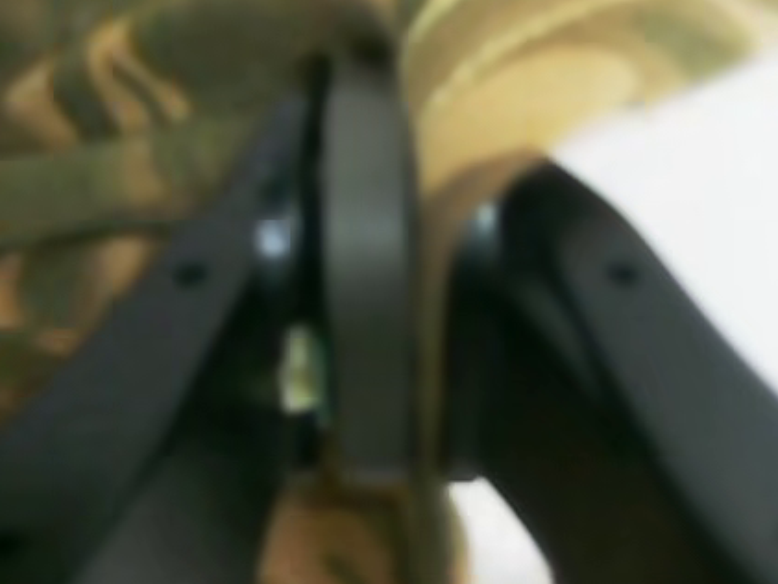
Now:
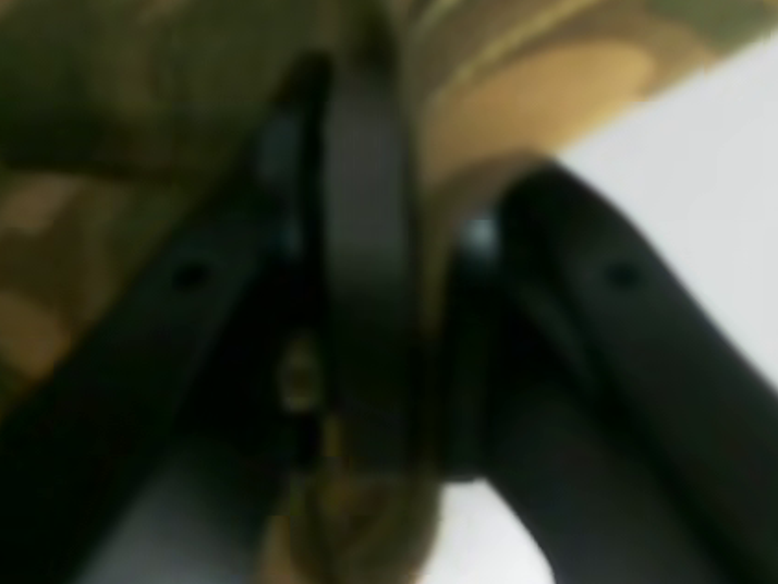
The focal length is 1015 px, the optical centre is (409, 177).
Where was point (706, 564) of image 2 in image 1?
on the gripper
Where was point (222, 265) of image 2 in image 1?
on the gripper
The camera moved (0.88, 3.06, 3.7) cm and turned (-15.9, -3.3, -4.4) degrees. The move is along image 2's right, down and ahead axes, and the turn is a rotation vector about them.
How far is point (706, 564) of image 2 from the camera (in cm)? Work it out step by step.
Same point in image 1: it moves with the camera, so can't triangulate
Estimated depth ≈ 5.9 cm
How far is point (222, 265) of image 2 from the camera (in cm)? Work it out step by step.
Same point in image 1: it moves with the camera, so can't triangulate
Estimated depth ≈ 8.6 cm
